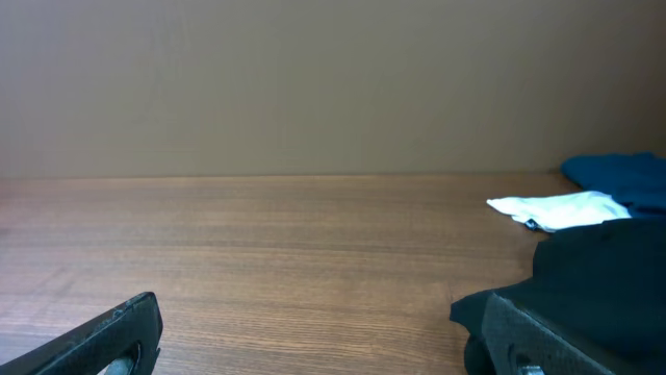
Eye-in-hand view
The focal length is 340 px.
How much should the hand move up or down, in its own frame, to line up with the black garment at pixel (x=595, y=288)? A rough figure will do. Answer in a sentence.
You'd move 0.13m down.
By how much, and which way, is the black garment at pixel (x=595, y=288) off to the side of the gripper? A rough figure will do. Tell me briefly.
Close to 0.23m right.
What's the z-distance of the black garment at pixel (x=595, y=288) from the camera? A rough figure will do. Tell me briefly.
Close to 0.29m.
